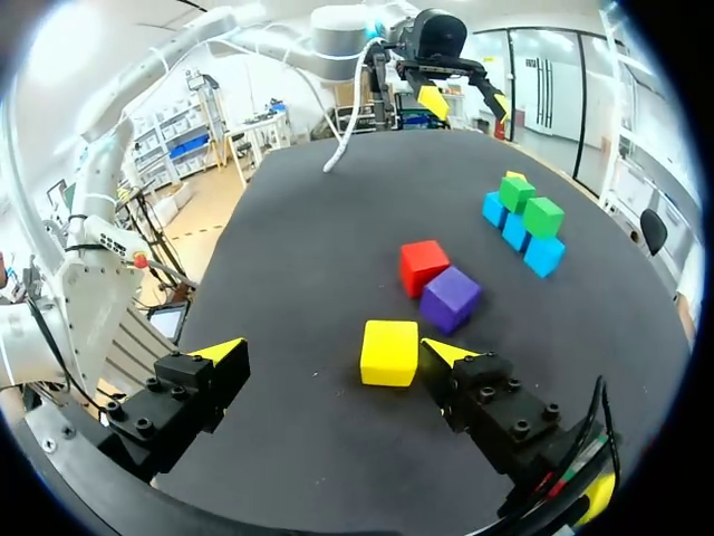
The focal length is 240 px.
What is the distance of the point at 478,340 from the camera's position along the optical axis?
0.456ft

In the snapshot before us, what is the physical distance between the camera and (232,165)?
137.28 inches

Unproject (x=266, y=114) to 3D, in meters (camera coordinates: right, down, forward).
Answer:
(-0.827, -1.599, 2.156)

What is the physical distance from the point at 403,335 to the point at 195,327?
0.177 m

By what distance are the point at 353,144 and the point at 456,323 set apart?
498 millimetres

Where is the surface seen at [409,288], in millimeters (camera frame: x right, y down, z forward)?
(52, 22, 173)

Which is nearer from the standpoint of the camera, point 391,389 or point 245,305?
point 391,389

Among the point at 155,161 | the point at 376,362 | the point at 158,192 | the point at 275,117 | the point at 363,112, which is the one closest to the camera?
the point at 376,362

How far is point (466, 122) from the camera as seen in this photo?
3.765 metres

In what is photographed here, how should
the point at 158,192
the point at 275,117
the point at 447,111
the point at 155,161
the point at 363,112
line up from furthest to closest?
the point at 158,192 > the point at 363,112 > the point at 155,161 > the point at 275,117 > the point at 447,111

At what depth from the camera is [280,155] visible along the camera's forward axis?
54.4 cm

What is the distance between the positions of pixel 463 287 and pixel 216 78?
15.469 feet

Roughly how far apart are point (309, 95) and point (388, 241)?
4178 mm

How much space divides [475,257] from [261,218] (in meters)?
0.265

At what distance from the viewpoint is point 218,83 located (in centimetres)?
283.7

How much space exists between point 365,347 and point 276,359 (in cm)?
7.2

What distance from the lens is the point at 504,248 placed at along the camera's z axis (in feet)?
0.661

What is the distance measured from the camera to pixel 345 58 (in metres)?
0.310

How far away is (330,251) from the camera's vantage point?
23.3 cm

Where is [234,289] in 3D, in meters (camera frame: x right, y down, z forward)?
(-0.102, 0.029, 0.210)

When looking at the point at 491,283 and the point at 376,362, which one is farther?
the point at 491,283

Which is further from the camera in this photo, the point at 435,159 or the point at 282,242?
the point at 435,159

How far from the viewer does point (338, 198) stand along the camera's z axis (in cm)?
31.7
